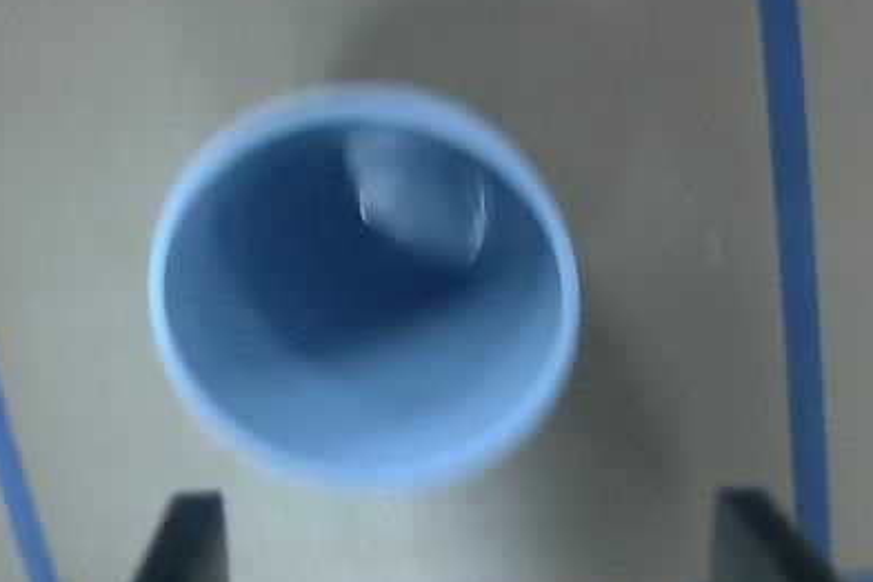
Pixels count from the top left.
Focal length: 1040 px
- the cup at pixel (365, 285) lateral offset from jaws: left: 2.2 cm
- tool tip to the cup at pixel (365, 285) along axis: 12.1 cm
